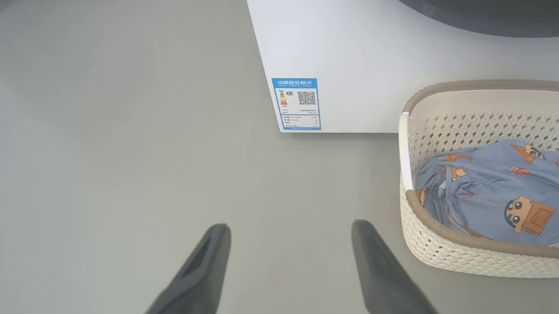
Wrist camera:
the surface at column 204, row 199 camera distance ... 51.3 centimeters.
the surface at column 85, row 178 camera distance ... 58.5 centimeters.
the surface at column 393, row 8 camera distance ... 33.4 centimeters.
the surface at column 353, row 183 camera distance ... 48.0 centimeters.
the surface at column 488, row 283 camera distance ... 36.0 centimeters.
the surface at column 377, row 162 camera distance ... 49.3 centimeters.
